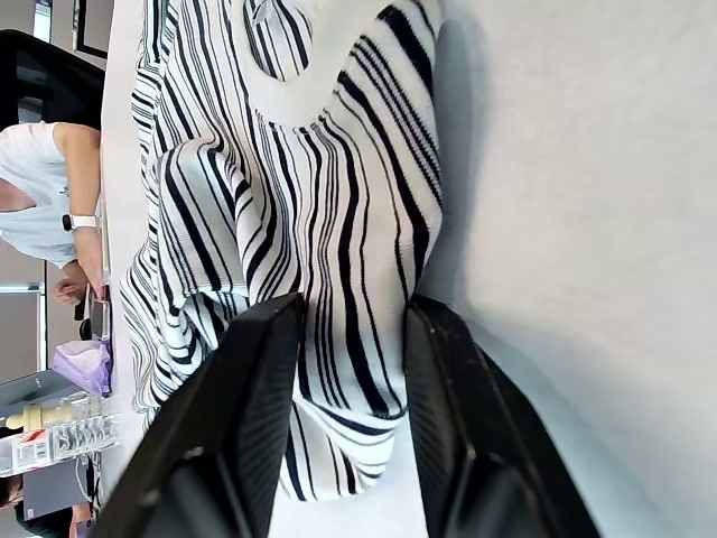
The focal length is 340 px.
Measured in 3D, the distance from point (110, 389) to point (653, 249) is 35 inches.
Point (58, 433) lies at a distance from point (523, 314) of about 32 inches.
The distance from the camera to point (251, 21) is 6 inches.
From the camera's viewpoint, the closer of point (58, 433) and point (428, 248) is point (428, 248).
Point (428, 248) and point (251, 21) are 6 inches apart.
From the lens, point (110, 389) is about 28 inches away.
